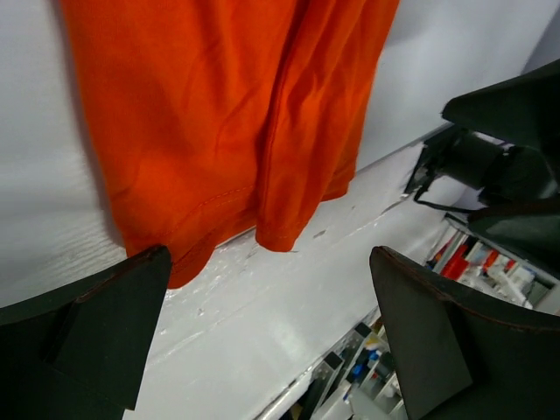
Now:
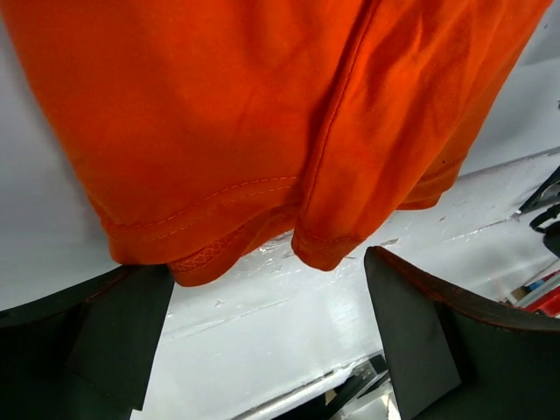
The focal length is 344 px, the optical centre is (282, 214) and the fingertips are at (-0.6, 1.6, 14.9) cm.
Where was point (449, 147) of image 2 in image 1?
[346, 148]
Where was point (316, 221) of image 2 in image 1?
[272, 215]
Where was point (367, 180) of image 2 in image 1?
[300, 179]
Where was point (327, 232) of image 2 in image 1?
[281, 221]
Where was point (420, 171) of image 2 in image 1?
[332, 167]
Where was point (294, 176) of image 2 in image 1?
[251, 185]
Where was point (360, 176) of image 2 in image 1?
[295, 177]
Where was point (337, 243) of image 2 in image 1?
[289, 229]
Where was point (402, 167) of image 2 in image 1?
[321, 166]
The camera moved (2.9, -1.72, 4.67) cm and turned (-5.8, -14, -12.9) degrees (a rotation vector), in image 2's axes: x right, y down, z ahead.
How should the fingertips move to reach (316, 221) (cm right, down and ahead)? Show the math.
Match in image 1: (272, 215)
Lens distortion: small
Without the rotation = (272, 215) rotated by (5.8, 14, 12.9) degrees = (361, 187)
Shift in x = 361 - 316 = 45 px
Pixels from centre = 361 - 282 = 79 px
Depth = (focal length * move right - pixels from centre * move ahead) / shift = (344 * 2.9 - 79 * 4.67) / 45 = (997.6 - 368.93) / 45 = 628.67 / 45 = 14.0 cm
Right of the camera = (x - centre x) * depth / focal length = (316 - 282) * 14.0 / 344 = 1.4 cm
Down from the camera = (y - centre y) * depth / focal length = (221 - 214) * 14.0 / 344 = 0.3 cm
From the fingertips = (right, down, depth) - fingertips = (1.4, 0.3, 14.0) - (-0.6, 1.6, 14.9) = (2.0, -1.3, -0.9) cm
Between the fingers? maybe
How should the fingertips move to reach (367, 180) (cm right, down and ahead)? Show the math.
Match in image 1: (300, 179)
Lens distortion: small
Without the rotation = (300, 179) rotated by (5.8, 14, 12.9) degrees = (400, 156)
Shift in x = 400 - 367 = 33 px
Pixels from centre = 400 - 282 = 118 px
Depth = (focal length * move right - pixels from centre * move ahead) / shift = (344 * 2.9 - 118 * 4.67) / 33 = (997.6 - 551.06) / 33 = 446.54 / 33 = 13.5 cm
Right of the camera = (x - centre x) * depth / focal length = (367 - 282) * 13.5 / 344 = 3.3 cm
Down from the camera = (y - centre y) * depth / focal length = (180 - 214) * 13.5 / 344 = -1.3 cm
From the fingertips = (right, down, depth) - fingertips = (3.3, -1.3, 13.5) - (-0.6, 1.6, 14.9) = (3.9, -2.9, -1.4) cm
Between the fingers? no
